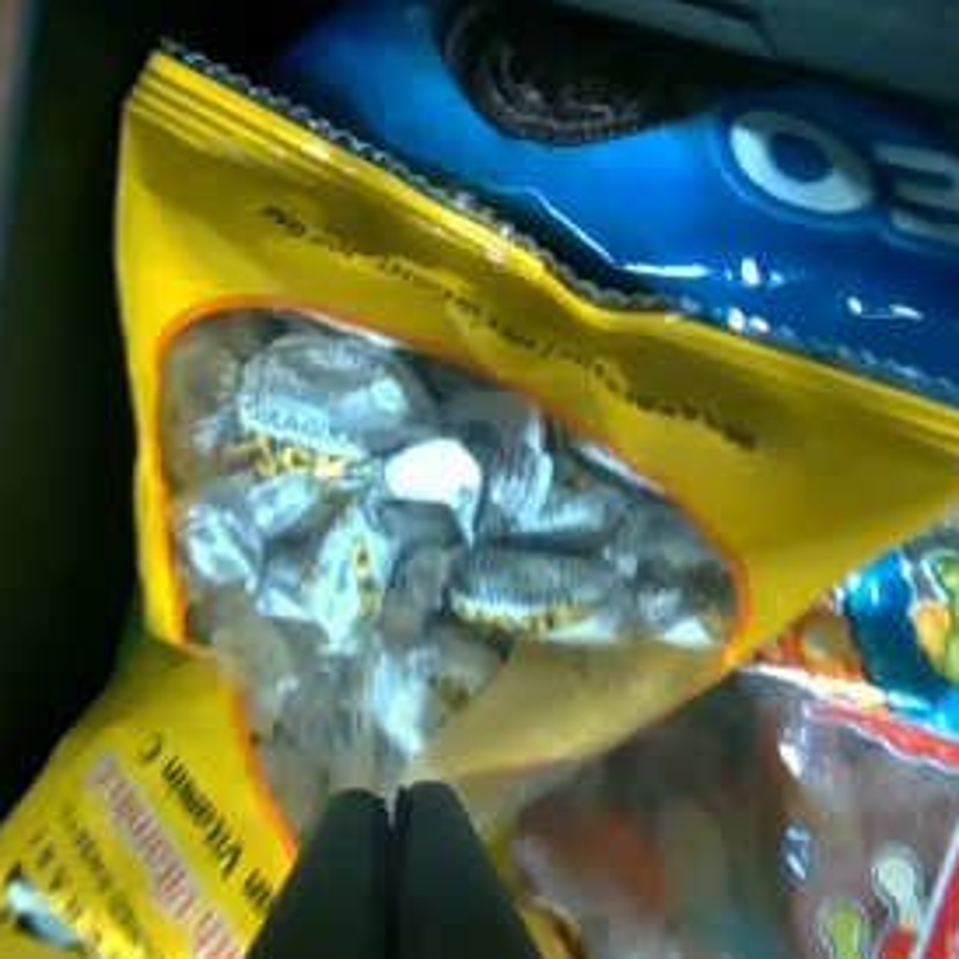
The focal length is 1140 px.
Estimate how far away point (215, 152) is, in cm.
15.0
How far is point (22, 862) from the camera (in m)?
0.178
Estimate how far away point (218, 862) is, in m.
0.164
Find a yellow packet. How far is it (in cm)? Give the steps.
Location: (505, 495)
Endpoints: (337, 780), (563, 279)
Size in the image = sqrt((563 - 337)^2 + (780 - 279)^2) = 550 px
Actual size ≈ 7.3 cm
Depth = focal length * actual size / size in the image = 1140 * 7.3 / 550 = 15.1 cm
